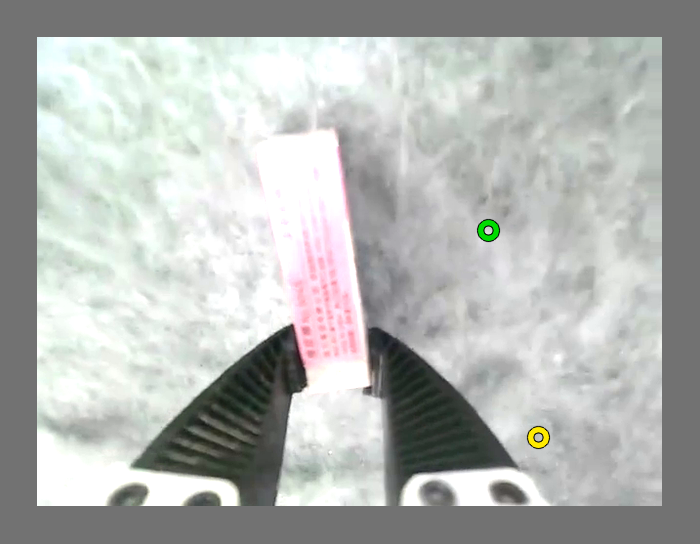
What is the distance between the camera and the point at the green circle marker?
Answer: 0.11 meters.
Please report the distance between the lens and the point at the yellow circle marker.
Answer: The point at the yellow circle marker sits about 0.14 meters away.
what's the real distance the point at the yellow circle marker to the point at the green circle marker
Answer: Somewhere around 0.07 meters.
